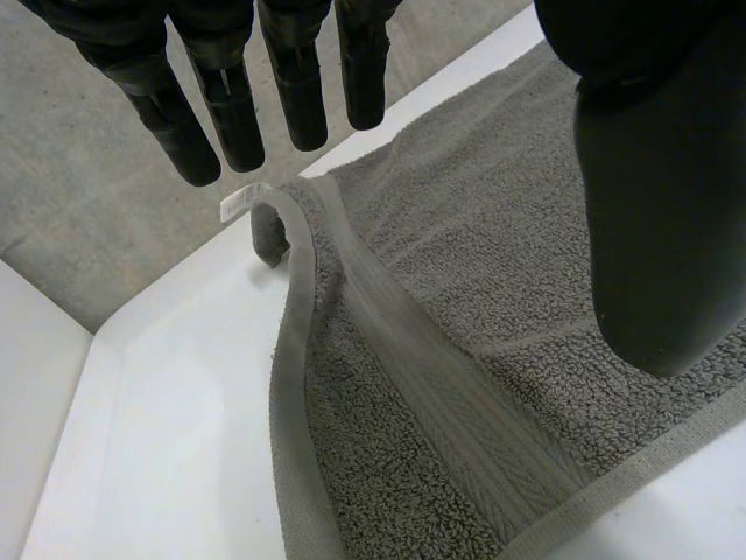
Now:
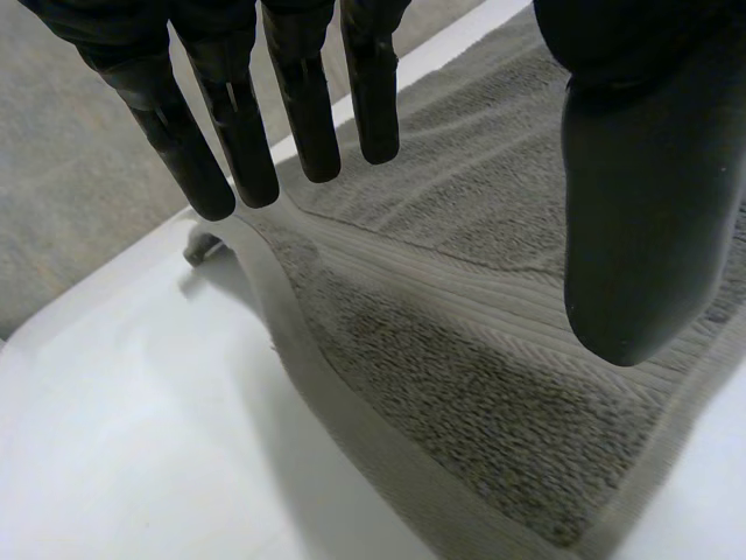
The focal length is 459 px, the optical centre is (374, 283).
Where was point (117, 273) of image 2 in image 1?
[193, 272]
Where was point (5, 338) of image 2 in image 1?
[93, 333]
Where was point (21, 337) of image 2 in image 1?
[106, 332]
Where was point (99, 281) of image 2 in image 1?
[176, 280]
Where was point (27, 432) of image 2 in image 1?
[126, 423]
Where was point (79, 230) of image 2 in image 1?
[157, 230]
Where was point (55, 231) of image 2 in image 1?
[135, 232]
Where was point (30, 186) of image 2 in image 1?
[115, 190]
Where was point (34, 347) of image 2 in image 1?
[122, 341]
